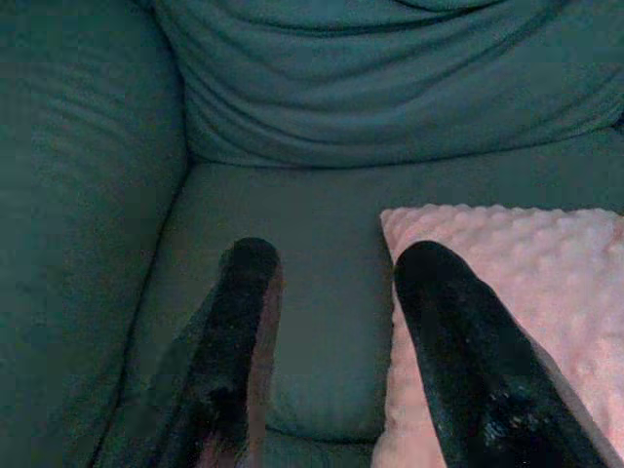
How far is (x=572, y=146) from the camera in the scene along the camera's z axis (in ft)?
1.41

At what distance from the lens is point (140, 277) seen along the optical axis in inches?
13.29

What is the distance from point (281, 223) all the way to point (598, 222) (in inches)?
10.20

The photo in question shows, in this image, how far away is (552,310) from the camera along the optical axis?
0.22 m

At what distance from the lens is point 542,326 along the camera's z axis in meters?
0.22

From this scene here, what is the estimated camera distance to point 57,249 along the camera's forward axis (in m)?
0.27

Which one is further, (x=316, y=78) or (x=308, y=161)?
(x=308, y=161)

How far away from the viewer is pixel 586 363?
20.2cm

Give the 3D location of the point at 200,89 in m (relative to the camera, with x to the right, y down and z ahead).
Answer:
(-0.125, -0.151, 0.402)

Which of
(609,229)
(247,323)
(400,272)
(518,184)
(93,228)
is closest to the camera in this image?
(247,323)

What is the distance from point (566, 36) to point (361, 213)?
0.842ft

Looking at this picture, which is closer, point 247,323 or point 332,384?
point 247,323

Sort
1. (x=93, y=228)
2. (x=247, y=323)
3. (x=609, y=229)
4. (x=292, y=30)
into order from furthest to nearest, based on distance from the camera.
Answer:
1. (x=292, y=30)
2. (x=93, y=228)
3. (x=609, y=229)
4. (x=247, y=323)

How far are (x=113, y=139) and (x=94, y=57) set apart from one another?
87 millimetres

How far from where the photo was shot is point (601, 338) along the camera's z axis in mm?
206

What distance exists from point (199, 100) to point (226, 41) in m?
0.08

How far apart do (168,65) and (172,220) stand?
161 millimetres

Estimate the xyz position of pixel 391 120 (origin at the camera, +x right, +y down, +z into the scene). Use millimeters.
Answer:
(68, -113, 386)

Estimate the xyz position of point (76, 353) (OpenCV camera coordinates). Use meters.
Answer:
(-0.167, 0.079, 0.265)

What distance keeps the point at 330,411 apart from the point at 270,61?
30.3cm

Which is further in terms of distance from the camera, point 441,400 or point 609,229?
point 609,229

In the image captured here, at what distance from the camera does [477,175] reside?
0.41 metres

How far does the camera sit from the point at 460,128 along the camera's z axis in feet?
1.31
